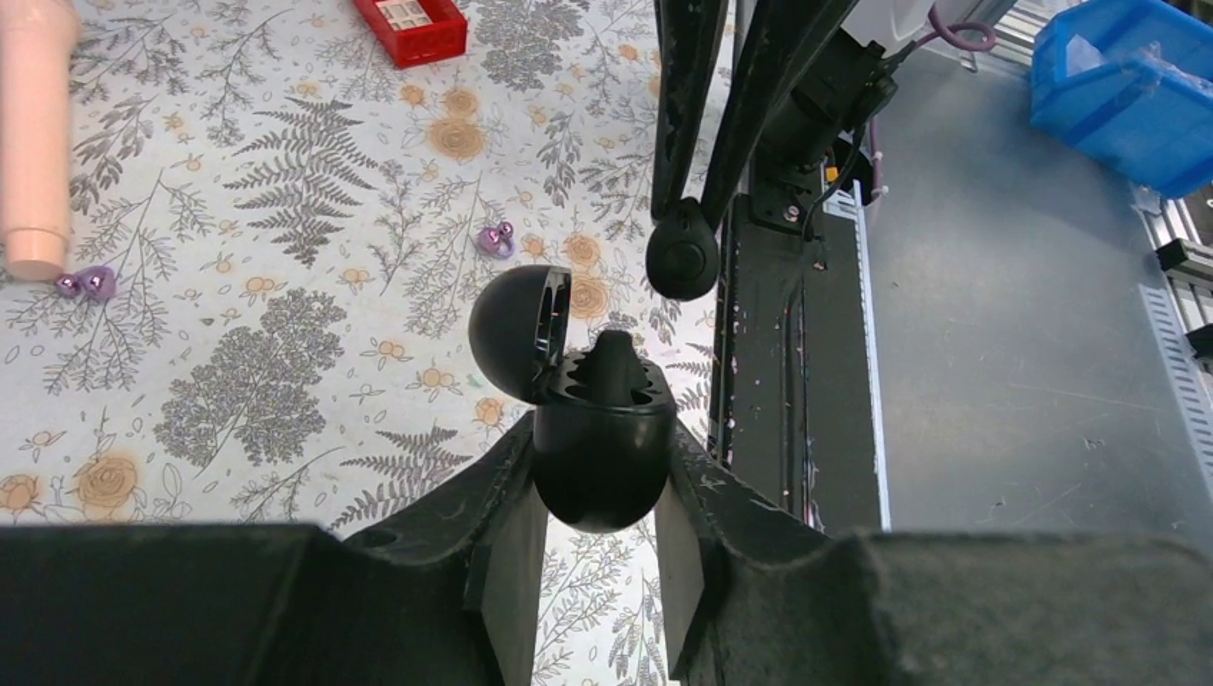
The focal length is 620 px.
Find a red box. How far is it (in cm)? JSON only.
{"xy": [426, 43], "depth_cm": 51.3}
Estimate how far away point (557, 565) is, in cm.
37.8
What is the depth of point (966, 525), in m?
0.46
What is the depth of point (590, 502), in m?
0.10
